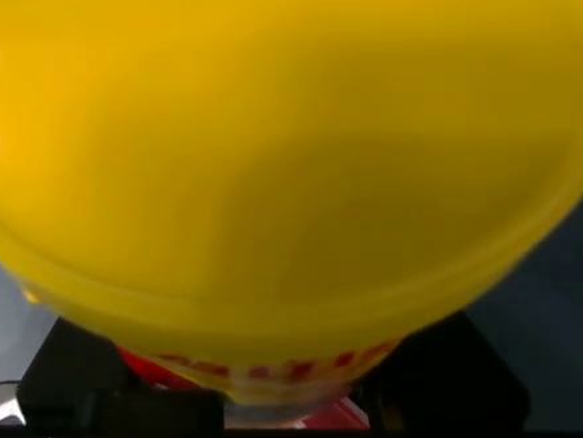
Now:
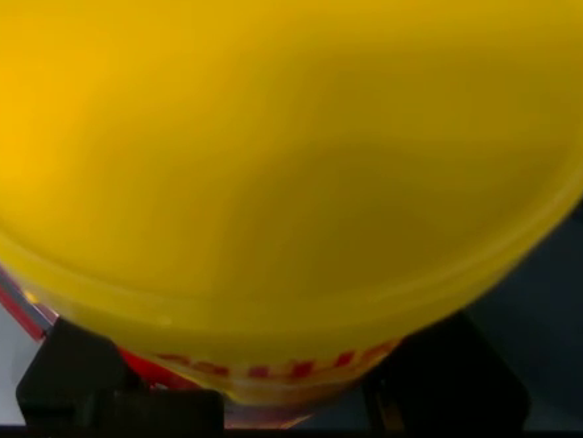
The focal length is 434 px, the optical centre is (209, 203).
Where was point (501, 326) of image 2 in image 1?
[563, 257]
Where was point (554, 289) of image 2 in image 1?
out of view
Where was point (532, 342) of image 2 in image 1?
out of view
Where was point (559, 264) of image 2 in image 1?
out of view
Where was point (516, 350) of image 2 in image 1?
[578, 281]
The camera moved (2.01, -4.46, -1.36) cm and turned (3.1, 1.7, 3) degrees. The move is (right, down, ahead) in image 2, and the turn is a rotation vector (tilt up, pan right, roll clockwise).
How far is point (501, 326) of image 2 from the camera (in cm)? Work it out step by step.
In image 1: (563, 257)
Lens distortion: small
With the camera's turn undone = (563, 257) rotated by (-3.1, -1.7, -3) degrees = (547, 261)
Disparity in y = 261 − 326 = -65 px
Pixels from centre = 261 − 203 = 58 px
Depth = (focal length × move down − pixels from centre × move ahead) ÷ disparity = (434 × (-4.46) − 58 × (-1.36)) ÷ (-65) = (-1935.64 − (-78.88)) ÷ (-65) = -1856.76 ÷ (-65) = 28.6 cm
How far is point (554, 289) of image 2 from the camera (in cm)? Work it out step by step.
In image 1: out of view, so can't triangulate
Depth by eye ≈ 30.4 cm
